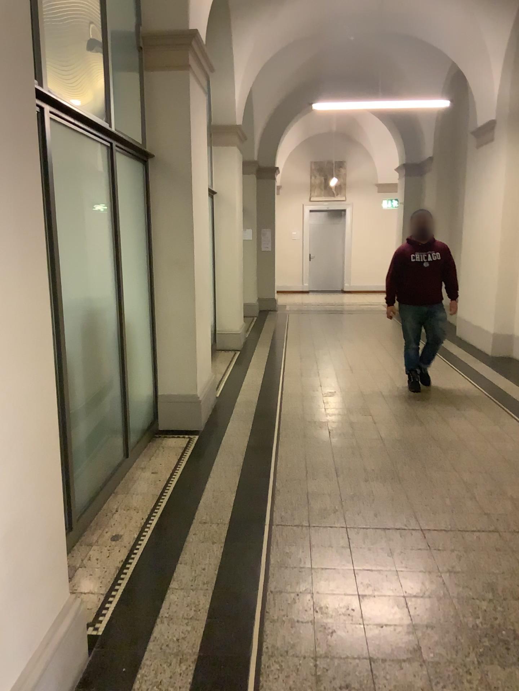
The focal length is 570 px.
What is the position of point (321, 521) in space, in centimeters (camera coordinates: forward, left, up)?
(319, -35, -102)

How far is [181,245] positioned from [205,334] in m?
0.76

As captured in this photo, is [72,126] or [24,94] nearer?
[24,94]

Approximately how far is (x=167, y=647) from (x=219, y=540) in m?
0.83

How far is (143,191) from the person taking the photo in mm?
4422

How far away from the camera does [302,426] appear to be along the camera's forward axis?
187 inches

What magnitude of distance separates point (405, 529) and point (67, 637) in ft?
5.94

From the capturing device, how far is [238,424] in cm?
484

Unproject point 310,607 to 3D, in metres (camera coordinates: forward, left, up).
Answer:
(2.44, -0.22, -1.15)

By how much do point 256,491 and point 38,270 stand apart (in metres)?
2.28

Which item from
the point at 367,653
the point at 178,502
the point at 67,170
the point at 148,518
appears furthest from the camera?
the point at 178,502

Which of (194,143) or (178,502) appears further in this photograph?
(194,143)

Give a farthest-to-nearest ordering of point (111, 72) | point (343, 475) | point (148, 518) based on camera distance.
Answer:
1. point (111, 72)
2. point (343, 475)
3. point (148, 518)

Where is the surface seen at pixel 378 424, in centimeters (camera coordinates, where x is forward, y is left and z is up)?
(482, -101, -72)

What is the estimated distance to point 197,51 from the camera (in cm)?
430

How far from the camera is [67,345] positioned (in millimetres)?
2914

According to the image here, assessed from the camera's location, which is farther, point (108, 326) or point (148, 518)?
point (108, 326)

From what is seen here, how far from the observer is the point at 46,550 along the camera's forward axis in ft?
6.11

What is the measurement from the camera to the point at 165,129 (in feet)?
14.3

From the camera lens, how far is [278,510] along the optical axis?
131 inches

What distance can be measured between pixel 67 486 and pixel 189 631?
2.63ft

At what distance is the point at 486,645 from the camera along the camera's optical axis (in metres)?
2.21

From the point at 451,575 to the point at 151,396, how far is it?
2808 mm
